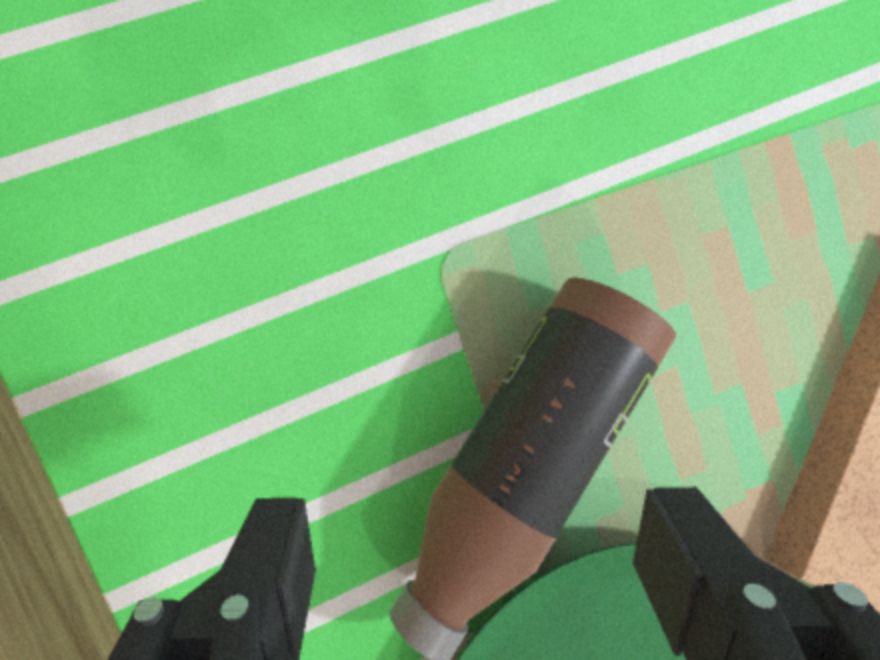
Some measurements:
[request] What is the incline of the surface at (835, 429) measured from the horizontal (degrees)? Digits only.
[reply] 90
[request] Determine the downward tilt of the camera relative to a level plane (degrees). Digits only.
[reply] 76
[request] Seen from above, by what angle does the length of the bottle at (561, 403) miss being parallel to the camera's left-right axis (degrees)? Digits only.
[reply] 57
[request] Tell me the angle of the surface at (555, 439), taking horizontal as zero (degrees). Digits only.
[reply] 16
